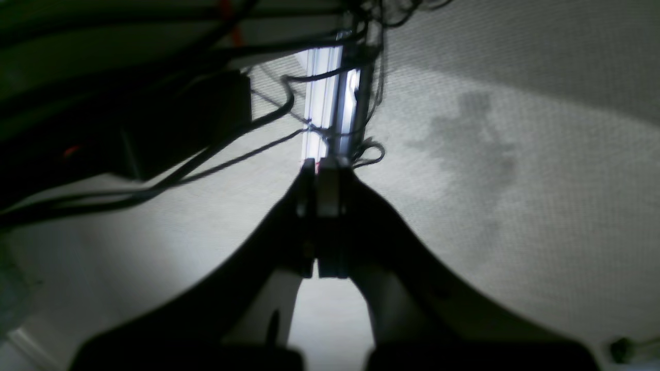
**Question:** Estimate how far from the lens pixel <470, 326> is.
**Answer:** 1.9 inches

